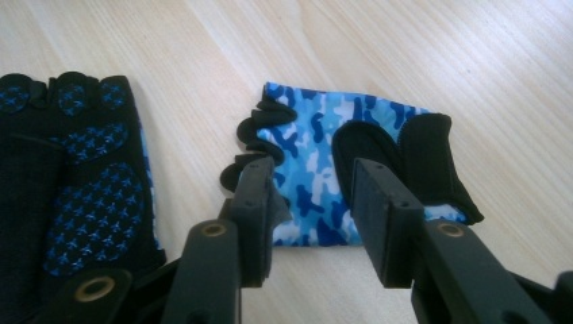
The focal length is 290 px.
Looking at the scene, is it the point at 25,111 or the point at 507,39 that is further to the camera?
the point at 507,39

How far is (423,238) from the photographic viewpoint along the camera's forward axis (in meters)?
0.07

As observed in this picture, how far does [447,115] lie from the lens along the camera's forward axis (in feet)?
0.60

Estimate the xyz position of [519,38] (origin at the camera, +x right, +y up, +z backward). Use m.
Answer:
(0.169, 0.089, -0.211)

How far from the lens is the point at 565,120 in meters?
0.19

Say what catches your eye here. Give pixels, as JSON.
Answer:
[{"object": "blue camouflage fingerless glove", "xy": [352, 168]}]

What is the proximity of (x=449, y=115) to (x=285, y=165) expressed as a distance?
112 millimetres

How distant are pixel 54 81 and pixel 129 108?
45 millimetres

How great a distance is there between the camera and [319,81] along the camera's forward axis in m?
0.18

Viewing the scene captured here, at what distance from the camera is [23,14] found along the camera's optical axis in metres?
0.17

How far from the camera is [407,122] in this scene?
169 mm

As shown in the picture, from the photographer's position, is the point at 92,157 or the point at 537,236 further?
the point at 537,236

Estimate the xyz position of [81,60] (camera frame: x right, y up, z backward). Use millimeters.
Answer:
(-119, 59, -170)

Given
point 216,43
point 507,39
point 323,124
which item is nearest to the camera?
point 323,124

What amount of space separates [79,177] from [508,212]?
9.04 inches

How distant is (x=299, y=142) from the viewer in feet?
0.51

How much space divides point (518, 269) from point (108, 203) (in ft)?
0.70

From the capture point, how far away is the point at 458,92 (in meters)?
0.19
